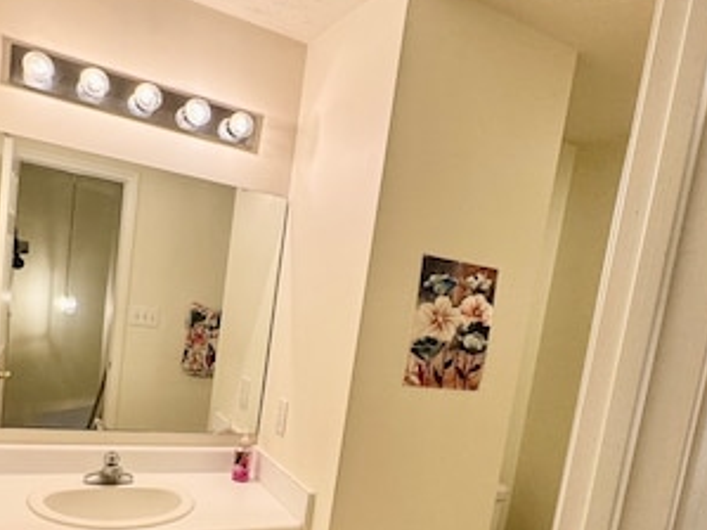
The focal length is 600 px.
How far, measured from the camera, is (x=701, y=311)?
576mm

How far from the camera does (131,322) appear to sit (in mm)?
2085

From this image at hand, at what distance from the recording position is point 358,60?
1967mm

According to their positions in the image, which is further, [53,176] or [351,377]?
[53,176]

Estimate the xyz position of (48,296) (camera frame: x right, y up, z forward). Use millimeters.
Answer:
(-997, -125, 1984)

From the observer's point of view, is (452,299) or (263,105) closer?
(452,299)

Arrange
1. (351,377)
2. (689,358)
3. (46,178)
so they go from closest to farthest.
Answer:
1. (689,358)
2. (351,377)
3. (46,178)

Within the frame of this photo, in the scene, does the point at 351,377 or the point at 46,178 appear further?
the point at 46,178

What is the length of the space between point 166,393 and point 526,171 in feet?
4.71

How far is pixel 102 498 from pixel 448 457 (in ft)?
3.66

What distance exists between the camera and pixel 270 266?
2.24 metres

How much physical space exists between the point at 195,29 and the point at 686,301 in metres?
1.93

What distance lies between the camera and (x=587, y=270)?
279 centimetres

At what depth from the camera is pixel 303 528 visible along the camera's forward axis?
5.67 ft

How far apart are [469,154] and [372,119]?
305 mm

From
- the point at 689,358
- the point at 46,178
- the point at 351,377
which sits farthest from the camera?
the point at 46,178

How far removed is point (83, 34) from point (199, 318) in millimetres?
936

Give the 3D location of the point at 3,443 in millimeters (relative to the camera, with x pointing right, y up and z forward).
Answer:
(-1113, -579, 1838)

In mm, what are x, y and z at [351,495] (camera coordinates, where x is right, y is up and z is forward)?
(-7, -692, 1671)

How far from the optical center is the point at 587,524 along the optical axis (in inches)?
23.4

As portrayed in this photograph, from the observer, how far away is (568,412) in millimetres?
2716

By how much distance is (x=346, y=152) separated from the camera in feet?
6.36

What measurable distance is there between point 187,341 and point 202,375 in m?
0.13
